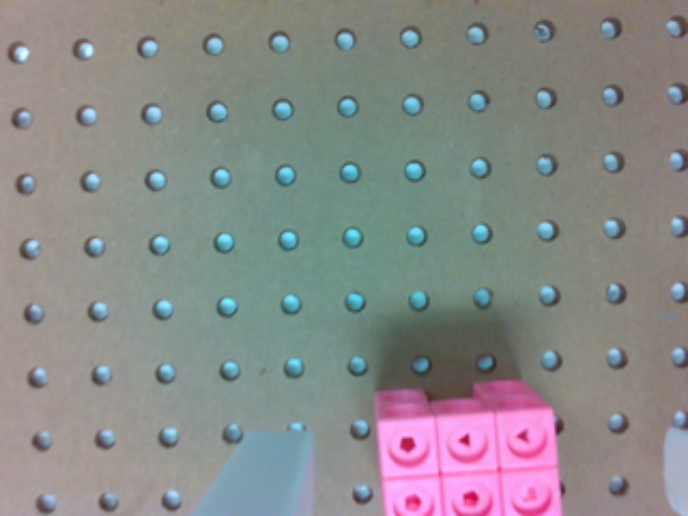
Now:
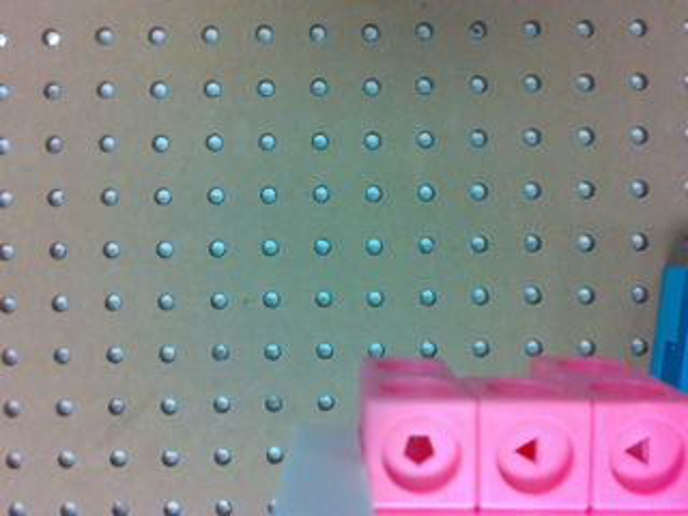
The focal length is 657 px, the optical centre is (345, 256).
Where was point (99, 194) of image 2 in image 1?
[83, 244]
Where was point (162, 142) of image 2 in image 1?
[157, 179]
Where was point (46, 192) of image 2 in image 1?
[18, 242]
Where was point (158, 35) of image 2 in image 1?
[149, 47]
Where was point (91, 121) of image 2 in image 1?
[70, 155]
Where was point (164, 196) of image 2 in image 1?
[161, 245]
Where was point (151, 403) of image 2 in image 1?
[151, 495]
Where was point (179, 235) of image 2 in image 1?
[180, 292]
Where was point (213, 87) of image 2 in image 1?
[219, 109]
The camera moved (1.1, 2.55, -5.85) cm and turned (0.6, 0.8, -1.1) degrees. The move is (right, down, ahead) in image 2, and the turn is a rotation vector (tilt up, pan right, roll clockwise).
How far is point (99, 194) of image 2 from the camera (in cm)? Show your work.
Same point in image 1: (83, 244)
Lens distortion: small
Corrected for the turn = (83, 244) rotated by (-0.6, -0.8, 1.1) degrees = (73, 246)
Shift in y = 246 - 194 = 52 px
Pixels from centre = 246 - 256 = -10 px
Depth = (focal length * move down - pixels from centre * move ahead) / shift = (657 * 2.55 - (-10) * (-5.85)) / 52 = (1675.35 - 58.5) / 52 = 1616.85 / 52 = 31.1 cm
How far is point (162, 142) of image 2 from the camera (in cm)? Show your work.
Same point in image 1: (157, 179)
Lens distortion: small
Corrected for the turn = (157, 179) rotated by (-0.6, -0.8, 1.1) degrees = (149, 182)
Shift in y = 182 - 142 = 40 px
Pixels from centre = 182 - 256 = -74 px
Depth = (focal length * move down - pixels from centre * move ahead) / shift = (657 * 2.55 - (-74) * (-5.85)) / 40 = (1675.35 - 432.9) / 40 = 1242.45 / 40 = 31.1 cm
